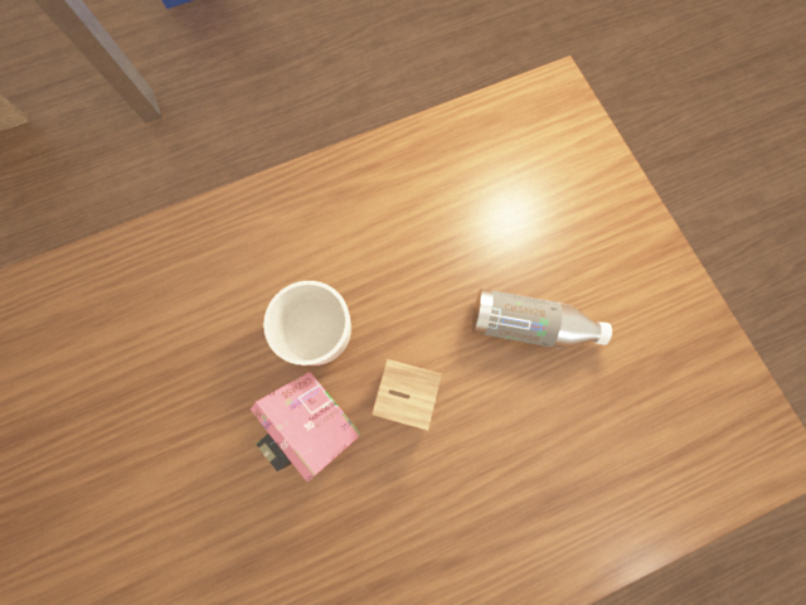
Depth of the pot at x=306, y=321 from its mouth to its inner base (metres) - 0.06 m
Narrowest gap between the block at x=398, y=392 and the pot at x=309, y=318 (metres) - 0.06 m
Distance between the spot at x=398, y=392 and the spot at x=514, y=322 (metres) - 0.18 m
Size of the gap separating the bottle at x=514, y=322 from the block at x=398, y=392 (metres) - 0.08 m
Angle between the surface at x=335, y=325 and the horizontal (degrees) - 0 degrees
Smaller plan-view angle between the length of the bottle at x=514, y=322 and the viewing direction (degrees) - 80 degrees
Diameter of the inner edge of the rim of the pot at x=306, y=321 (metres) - 0.10 m
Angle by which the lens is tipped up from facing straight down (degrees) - 14 degrees
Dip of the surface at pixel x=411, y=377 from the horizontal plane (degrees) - 0 degrees
